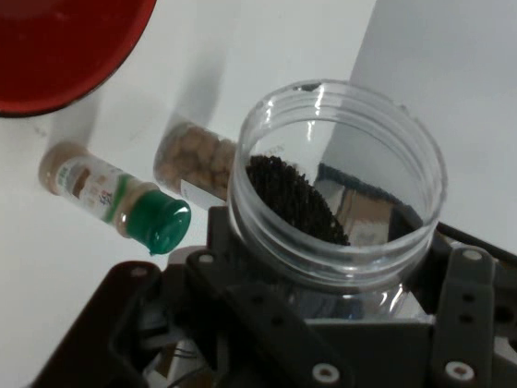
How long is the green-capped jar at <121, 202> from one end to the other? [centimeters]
10.7 centimeters

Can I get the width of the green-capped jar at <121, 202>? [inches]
1.3 inches

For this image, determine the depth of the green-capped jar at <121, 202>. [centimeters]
33.9 centimeters

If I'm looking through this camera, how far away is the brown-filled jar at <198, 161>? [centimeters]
46.1 centimeters

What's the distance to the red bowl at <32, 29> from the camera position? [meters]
0.294 meters

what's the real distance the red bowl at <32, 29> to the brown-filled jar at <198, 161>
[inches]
7.7 inches

